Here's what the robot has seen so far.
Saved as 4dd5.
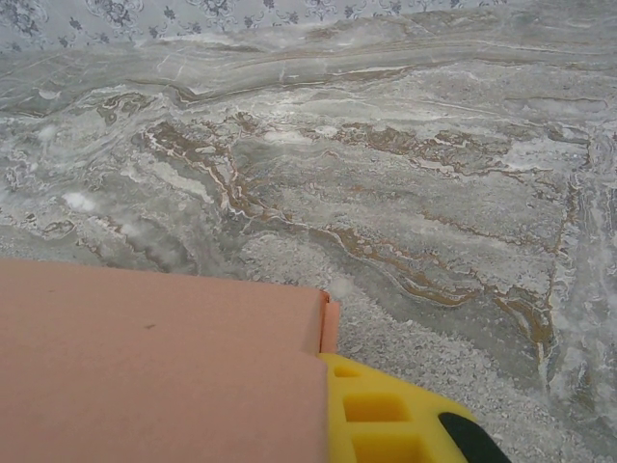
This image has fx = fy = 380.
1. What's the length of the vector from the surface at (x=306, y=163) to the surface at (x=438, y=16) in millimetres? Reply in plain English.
I'd say 249mm.
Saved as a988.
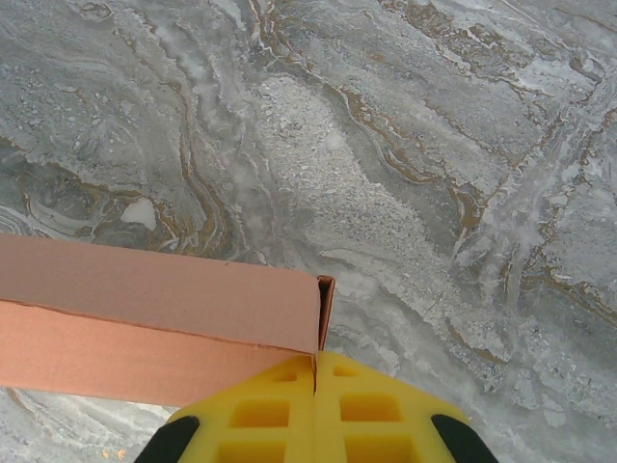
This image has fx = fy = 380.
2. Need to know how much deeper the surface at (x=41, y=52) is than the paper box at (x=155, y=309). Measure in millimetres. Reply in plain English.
It's 169mm deeper.
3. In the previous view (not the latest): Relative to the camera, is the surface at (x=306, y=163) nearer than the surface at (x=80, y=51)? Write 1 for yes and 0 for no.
1
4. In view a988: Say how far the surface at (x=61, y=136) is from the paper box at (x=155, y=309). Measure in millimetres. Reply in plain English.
Roughly 210mm in a straight line.
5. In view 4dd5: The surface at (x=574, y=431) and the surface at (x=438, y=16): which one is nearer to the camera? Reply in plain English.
the surface at (x=574, y=431)
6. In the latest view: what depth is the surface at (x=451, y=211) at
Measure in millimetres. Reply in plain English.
That's 232mm.
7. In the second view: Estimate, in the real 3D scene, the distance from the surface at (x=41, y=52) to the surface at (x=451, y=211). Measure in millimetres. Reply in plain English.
About 292mm, straight-line.
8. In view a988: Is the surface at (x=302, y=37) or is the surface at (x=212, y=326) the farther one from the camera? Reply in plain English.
The more distant is the surface at (x=302, y=37).
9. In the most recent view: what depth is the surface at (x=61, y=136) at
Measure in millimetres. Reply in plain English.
Somewhere near 236mm.
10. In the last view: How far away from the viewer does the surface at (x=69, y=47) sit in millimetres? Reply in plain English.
That's 255mm.
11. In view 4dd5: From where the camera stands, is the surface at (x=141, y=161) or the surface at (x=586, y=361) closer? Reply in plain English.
The surface at (x=586, y=361) is in front.
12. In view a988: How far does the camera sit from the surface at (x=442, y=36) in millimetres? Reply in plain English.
I'd estimate 271mm.
